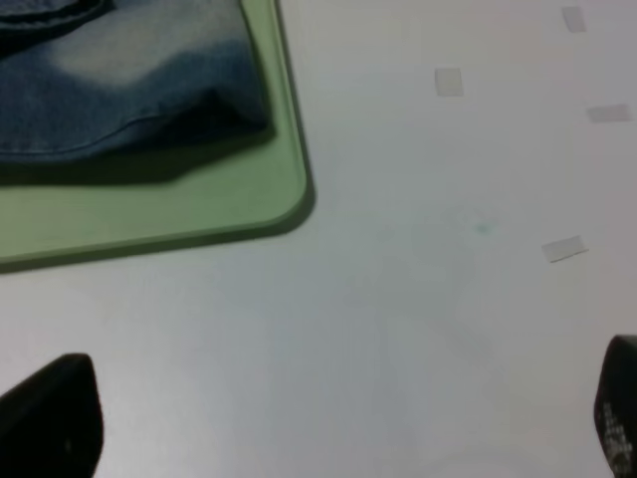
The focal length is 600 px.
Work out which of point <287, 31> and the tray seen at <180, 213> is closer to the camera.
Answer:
the tray seen at <180, 213>
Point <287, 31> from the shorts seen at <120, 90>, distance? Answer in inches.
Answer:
5.9 inches
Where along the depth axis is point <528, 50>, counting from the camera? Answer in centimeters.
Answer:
48.9 centimeters
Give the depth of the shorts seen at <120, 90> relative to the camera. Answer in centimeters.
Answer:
42.9 centimeters
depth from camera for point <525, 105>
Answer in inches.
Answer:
18.1 inches
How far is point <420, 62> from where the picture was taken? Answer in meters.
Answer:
0.485 meters
